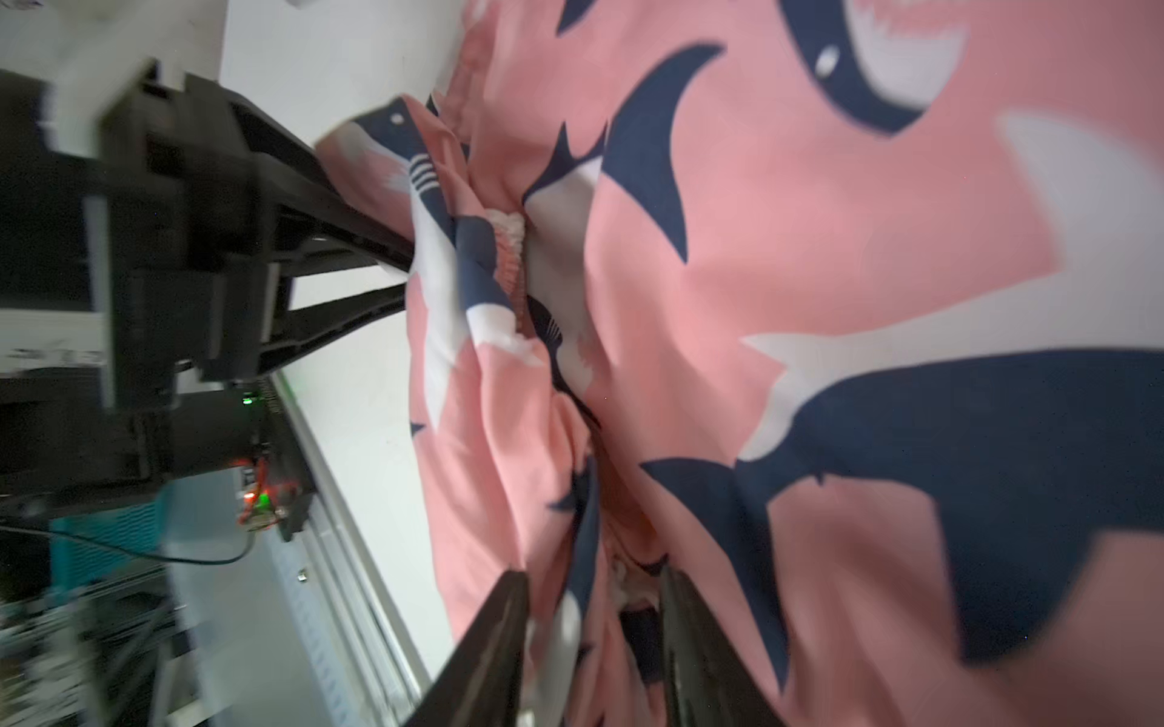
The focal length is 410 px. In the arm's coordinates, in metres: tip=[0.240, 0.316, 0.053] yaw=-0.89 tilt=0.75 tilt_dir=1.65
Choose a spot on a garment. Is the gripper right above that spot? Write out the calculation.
Garment: pixel (786, 294)
Where the gripper would land: (584, 594)
Offset right in the picture: about 0.033 m
Offset up in the picture: about 0.066 m
Picture right, in the arm's axes = (cos(yaw), sin(yaw)) = (cos(-0.89), sin(-0.89)) = (0.629, -0.777)
Picture up, in the arm's axes = (-sin(yaw), cos(yaw)) = (0.777, 0.629)
Move = offset right * picture right + offset up * picture up = 0.033 * (0.629, -0.777) + 0.066 * (0.777, 0.629) = (0.072, 0.016) m
New position = tip + move = (0.240, 0.316) + (0.072, 0.016) = (0.312, 0.332) m
Length of the move = sqrt(0.072^2 + 0.016^2) = 0.074 m
Lined up (within 0.02 m)? 0.074 >= 0.02, so no
